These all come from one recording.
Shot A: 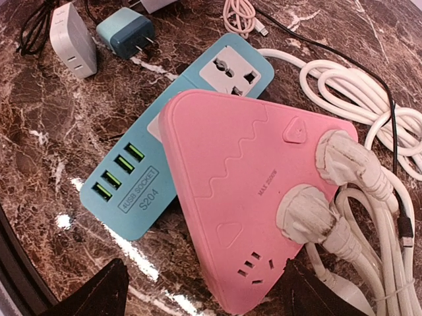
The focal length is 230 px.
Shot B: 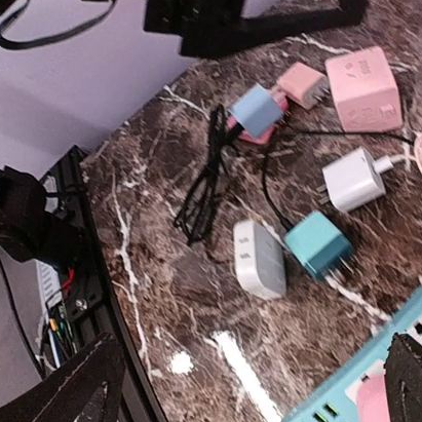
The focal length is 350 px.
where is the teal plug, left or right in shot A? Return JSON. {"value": "left"}
